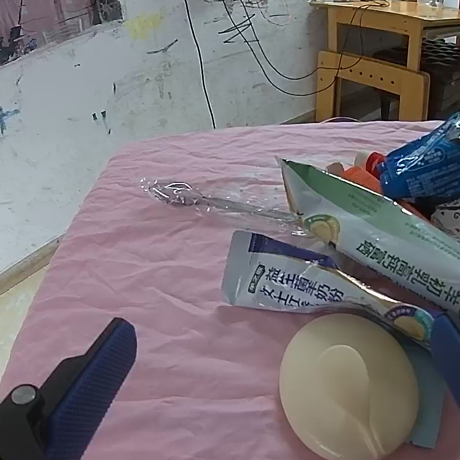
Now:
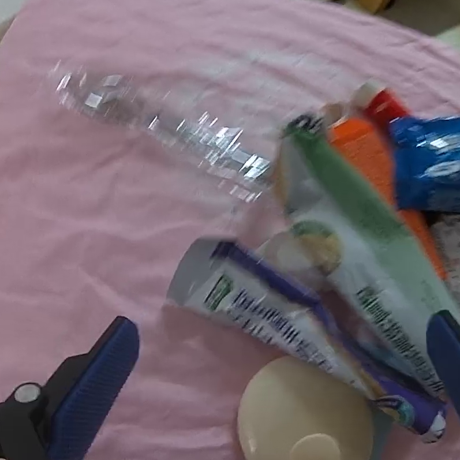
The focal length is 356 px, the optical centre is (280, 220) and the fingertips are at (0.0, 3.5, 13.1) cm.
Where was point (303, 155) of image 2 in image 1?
[298, 176]
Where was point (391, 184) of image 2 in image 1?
[378, 188]
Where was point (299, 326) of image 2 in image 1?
[314, 277]
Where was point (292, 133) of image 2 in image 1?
[287, 163]
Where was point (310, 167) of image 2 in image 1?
[306, 183]
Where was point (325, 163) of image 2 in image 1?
[317, 179]
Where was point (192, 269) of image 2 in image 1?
[235, 267]
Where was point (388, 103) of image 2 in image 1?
[378, 158]
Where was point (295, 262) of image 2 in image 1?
[313, 247]
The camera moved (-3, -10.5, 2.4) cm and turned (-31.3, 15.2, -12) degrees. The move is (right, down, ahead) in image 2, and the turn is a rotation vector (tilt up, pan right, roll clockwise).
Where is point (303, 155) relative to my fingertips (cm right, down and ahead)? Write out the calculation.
Same point in image 1: (298, 176)
Lens distortion: small
Without the rotation = (298, 176) rotated by (31.3, -15.2, 12) degrees = (229, -70)
Parallax in y = -70 - 155 = -225 px
Pixels from centre = -70 - 220 = -290 px
Depth = (focal length * move down - pixels from centre * move ahead) / parallax = (356 * (-10.5) - (-290) * 2.4) / (-225) = (-3738 - (-696)) / (-225) = -3042 / (-225) = 13.5 cm
Right of the camera = (x - centre x) * depth / focal length = (303 - 280) * 13.5 / 356 = 0.9 cm
Down from the camera = (y - centre y) * depth / focal length = (155 - 220) * 13.5 / 356 = -2.5 cm
Offset = (right, down, depth) - fingertips = (0.9, -2.5, 13.5) - (0.0, 3.5, 13.1) = (0.9, -6.0, 0.4) cm
Between the fingers? no
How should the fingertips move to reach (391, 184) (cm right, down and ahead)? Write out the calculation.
Same point in image 1: (378, 188)
Lens distortion: small
Without the rotation = (378, 188) rotated by (31.3, -15.2, 12) degrees = (318, -18)
Parallax in y = -18 - 184 = -202 px
Pixels from centre = -18 - 220 = -238 px
Depth = (focal length * move down - pixels from centre * move ahead) / parallax = (356 * (-10.5) - (-238) * 2.4) / (-202) = (-3738 - (-571.2)) / (-202) = -3166.8 / (-202) = 15.7 cm
Right of the camera ≈ 5.1 cm
Down from the camera ≈ -1.7 cm
Offset = (right, down, depth) - fingertips = (5.1, -1.7, 15.7) - (0.0, 3.5, 13.1) = (5.1, -5.2, 2.6) cm
Between the fingers? no
